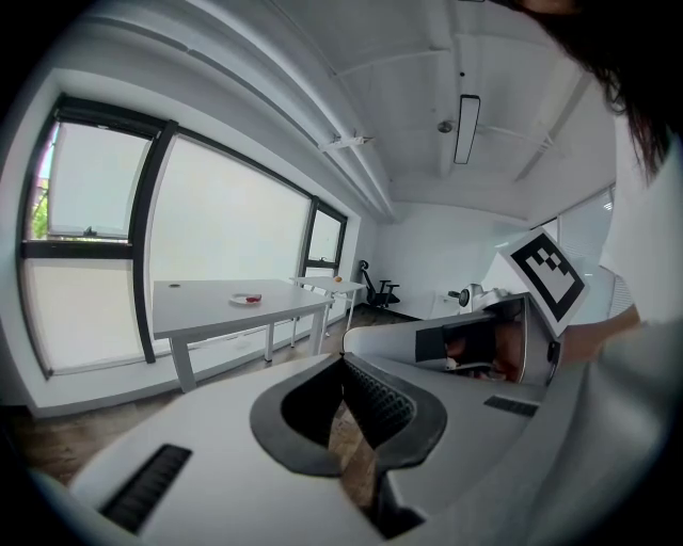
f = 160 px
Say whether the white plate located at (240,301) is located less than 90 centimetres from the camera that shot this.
Yes.
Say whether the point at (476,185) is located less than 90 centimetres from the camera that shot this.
No.
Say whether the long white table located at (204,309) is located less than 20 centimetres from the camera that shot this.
No.
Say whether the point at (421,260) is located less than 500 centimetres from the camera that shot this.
Yes.
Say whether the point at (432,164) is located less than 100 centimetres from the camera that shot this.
No.
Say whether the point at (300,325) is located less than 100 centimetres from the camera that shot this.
No.
